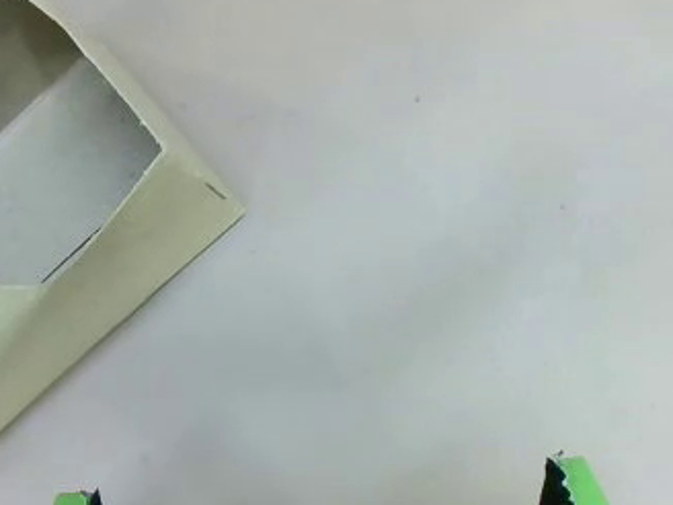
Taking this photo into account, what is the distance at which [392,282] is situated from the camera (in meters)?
0.237

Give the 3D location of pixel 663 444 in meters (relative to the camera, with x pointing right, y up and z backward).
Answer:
(0.109, -0.061, -0.224)

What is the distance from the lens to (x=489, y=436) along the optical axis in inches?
8.98

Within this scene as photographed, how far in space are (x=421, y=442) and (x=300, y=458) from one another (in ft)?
0.128

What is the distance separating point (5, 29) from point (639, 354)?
0.735 ft

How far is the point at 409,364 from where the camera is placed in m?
0.233

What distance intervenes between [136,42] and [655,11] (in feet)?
0.612

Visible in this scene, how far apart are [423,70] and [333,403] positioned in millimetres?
114

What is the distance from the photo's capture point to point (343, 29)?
249 mm

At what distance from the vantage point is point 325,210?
241 millimetres

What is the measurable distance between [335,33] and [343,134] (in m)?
0.037

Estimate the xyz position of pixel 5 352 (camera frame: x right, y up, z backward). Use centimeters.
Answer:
(-8.8, -2.6, -18.4)

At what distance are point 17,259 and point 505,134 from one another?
0.173m

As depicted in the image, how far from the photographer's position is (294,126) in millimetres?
246

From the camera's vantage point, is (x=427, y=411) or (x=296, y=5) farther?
(x=296, y=5)

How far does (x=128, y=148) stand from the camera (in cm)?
24.9

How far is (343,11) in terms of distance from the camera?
0.250 meters

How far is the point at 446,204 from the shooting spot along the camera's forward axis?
23.9 centimetres

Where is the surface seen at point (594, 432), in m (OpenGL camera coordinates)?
(0.084, -0.056, -0.226)
